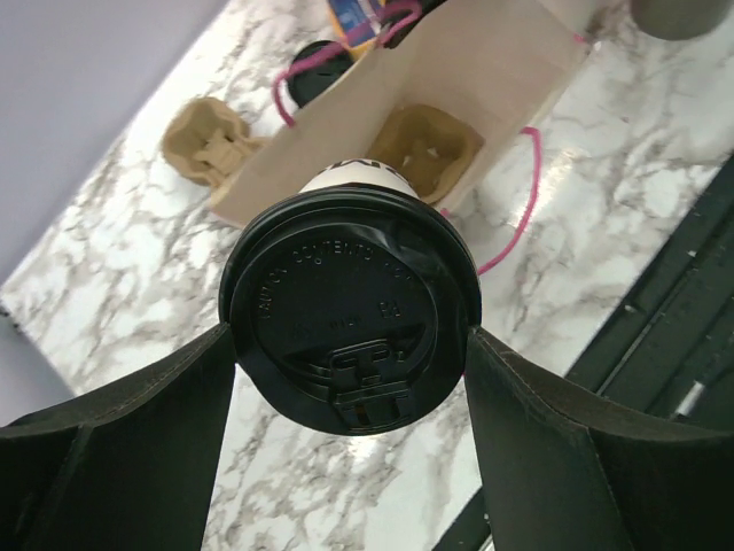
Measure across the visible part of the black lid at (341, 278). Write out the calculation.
Physical size ≈ 8.3 cm
Edges: (307, 193), (401, 426)
Size in pixels = √((401 − 307)² + (426 − 193)²) = 251 px
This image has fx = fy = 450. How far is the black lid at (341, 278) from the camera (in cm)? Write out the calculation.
Depth = focal length × physical size / size in pixels = 450 × 8.3 / 251 = 14.9 cm
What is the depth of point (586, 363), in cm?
46.2
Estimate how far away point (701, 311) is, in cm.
44.5
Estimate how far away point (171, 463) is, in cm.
9.7
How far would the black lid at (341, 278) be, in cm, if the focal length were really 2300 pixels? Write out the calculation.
Depth = focal length × physical size / size in pixels = 2300 × 8.3 / 251 = 76.1 cm
